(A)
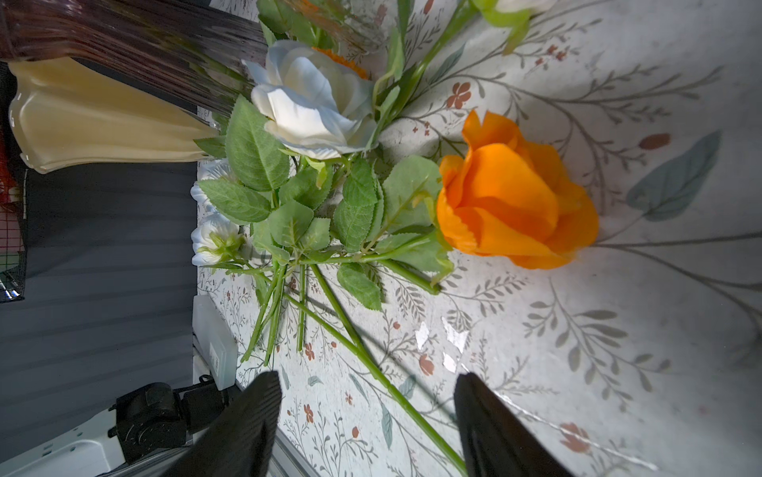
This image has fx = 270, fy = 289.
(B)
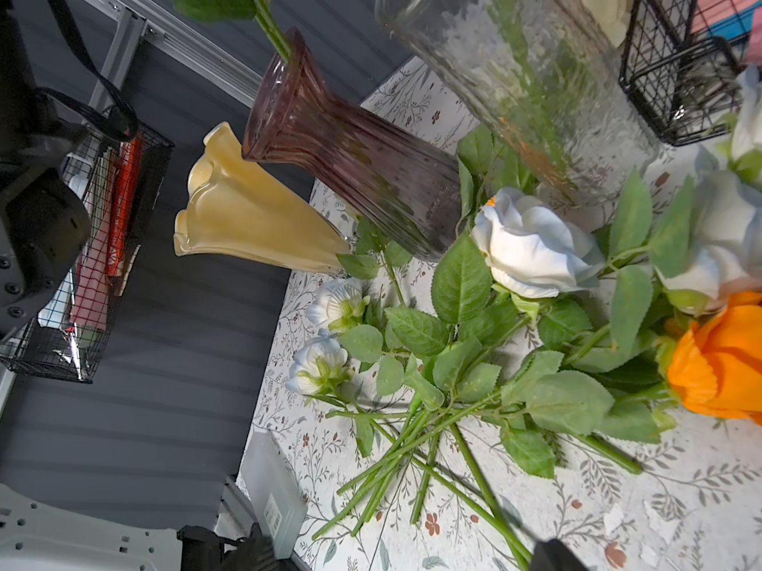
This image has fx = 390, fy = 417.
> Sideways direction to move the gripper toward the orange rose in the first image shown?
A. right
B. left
A.
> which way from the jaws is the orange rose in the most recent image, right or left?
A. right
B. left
A.
